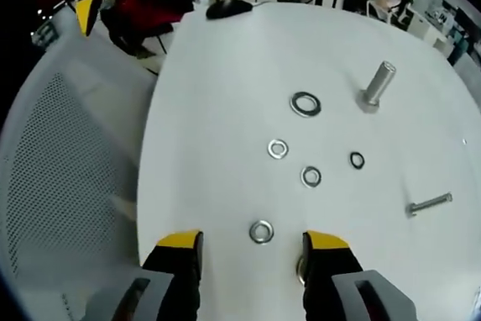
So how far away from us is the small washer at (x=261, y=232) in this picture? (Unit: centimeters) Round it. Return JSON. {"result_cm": 13}
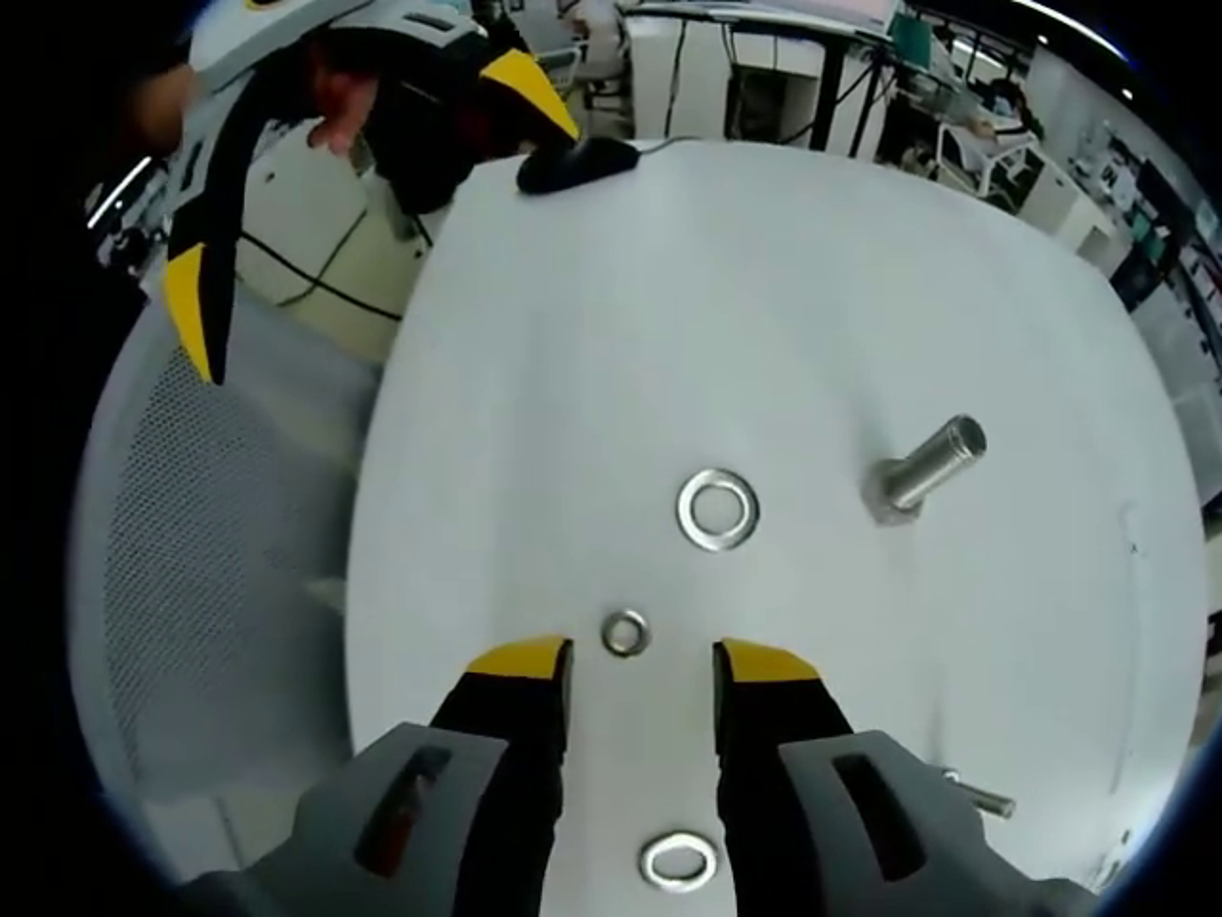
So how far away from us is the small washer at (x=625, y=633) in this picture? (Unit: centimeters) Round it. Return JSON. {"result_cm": 15}
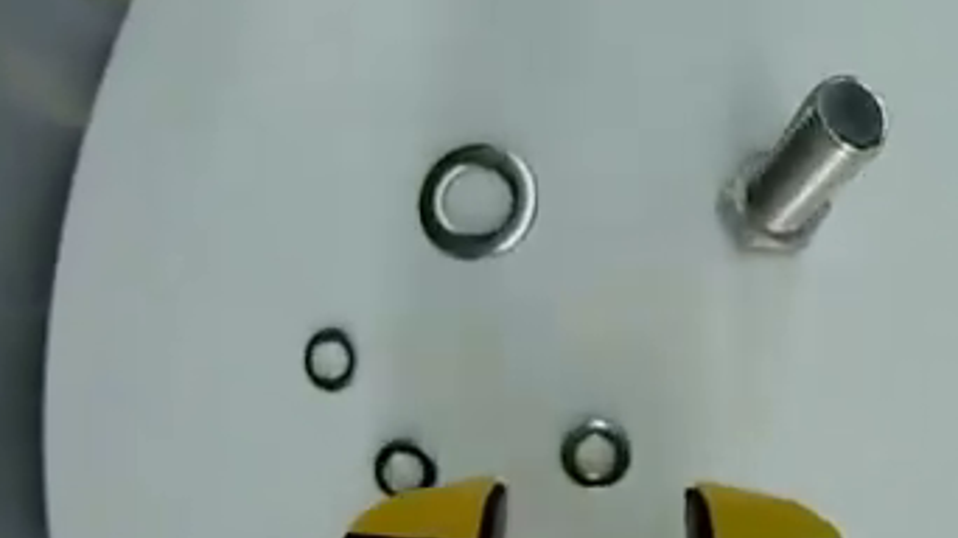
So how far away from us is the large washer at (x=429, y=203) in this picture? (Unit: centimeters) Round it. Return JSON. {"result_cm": 18}
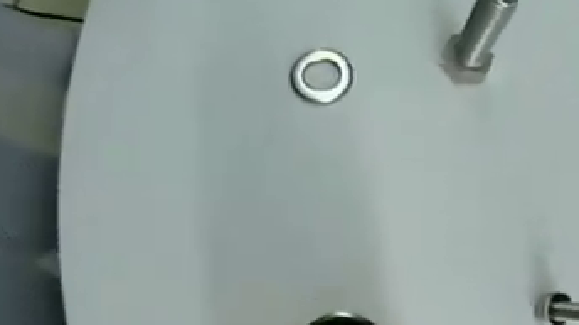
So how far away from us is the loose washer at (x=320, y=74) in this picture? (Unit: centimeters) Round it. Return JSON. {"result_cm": 20}
